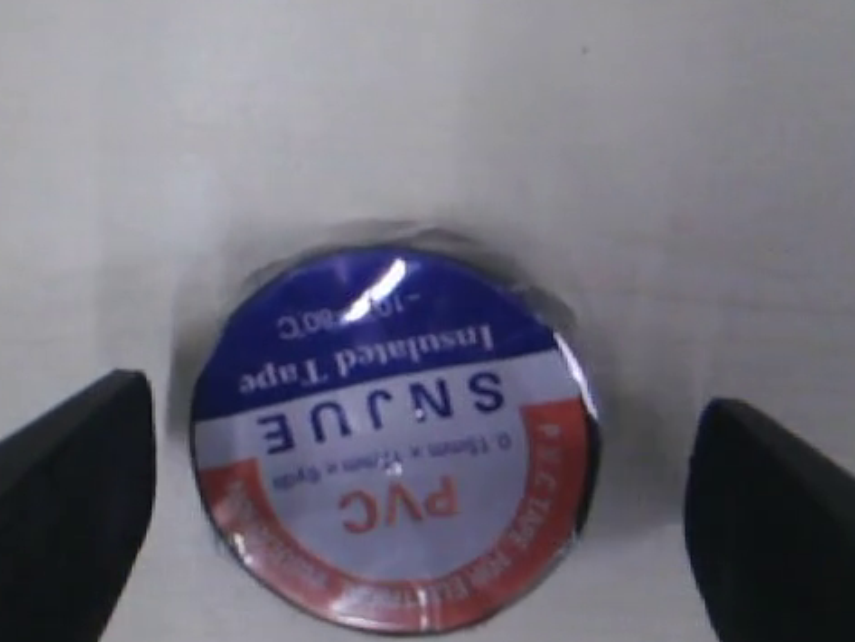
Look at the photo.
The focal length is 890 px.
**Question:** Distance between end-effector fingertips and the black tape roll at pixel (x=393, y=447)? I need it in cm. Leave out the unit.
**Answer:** 1.1

